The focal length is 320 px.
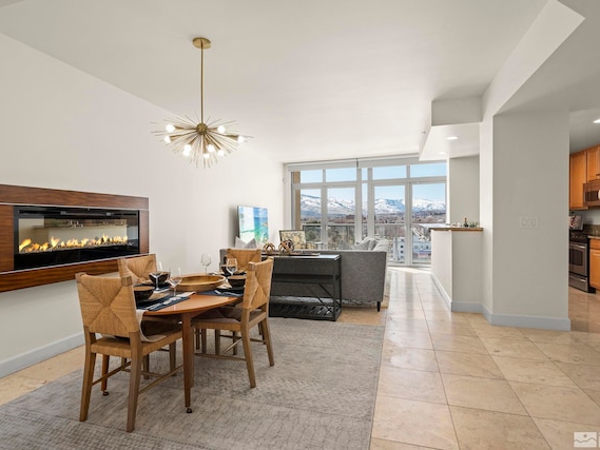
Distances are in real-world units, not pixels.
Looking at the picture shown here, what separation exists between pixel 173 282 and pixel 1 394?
152 centimetres

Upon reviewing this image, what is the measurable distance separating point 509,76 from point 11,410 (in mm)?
4769

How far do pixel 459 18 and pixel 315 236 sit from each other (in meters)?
6.92

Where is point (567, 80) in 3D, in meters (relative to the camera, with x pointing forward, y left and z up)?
(2.74, -2.29, 1.23)

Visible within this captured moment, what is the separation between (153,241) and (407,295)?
12.7 ft

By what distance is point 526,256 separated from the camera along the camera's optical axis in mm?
3548

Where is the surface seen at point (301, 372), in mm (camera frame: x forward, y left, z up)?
(2564, -7, -1178)

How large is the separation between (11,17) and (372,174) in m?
7.40

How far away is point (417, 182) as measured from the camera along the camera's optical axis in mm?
8145

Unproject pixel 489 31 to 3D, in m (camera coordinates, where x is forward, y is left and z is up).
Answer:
(2.65, -1.56, 1.60)

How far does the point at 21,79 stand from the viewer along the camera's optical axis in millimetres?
2787

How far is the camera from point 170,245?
4.46 meters

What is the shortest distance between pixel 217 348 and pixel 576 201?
6353 millimetres

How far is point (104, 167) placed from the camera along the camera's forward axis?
3.54m

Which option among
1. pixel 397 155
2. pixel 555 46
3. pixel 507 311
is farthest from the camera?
pixel 397 155

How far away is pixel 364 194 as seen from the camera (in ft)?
28.4

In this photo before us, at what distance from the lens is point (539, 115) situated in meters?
3.48

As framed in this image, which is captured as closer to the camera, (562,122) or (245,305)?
(245,305)

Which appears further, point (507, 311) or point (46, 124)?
point (507, 311)

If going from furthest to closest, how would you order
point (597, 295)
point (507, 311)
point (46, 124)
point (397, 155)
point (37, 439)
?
point (397, 155) → point (597, 295) → point (507, 311) → point (46, 124) → point (37, 439)

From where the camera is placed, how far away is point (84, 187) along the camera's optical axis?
10.9 feet

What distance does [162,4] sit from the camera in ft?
7.62

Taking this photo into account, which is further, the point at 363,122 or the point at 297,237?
the point at 297,237
